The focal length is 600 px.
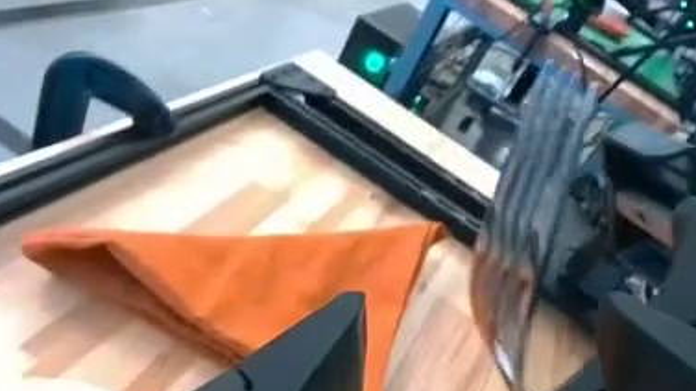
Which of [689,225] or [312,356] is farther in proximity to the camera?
[689,225]

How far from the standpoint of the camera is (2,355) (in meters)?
0.324

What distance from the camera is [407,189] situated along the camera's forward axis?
57.4 centimetres

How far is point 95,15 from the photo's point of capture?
2426 millimetres

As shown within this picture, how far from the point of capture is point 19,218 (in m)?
0.393

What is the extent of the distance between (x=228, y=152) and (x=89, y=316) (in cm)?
20.8

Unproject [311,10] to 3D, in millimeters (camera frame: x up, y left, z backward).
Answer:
(996, 183, -3323)

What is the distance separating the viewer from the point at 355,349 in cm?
9.2

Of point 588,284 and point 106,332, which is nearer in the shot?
point 106,332

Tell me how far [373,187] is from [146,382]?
296mm

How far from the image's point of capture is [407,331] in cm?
44.4

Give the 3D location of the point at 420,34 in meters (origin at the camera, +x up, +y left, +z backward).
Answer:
(0.418, -0.191, -1.556)

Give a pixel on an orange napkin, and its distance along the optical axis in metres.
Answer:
(242, 277), 0.403 metres

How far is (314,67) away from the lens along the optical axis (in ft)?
2.324

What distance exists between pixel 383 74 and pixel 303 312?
1.385 meters

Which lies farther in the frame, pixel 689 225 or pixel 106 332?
pixel 106 332

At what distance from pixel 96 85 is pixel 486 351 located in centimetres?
35.7

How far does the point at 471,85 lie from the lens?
210.7cm
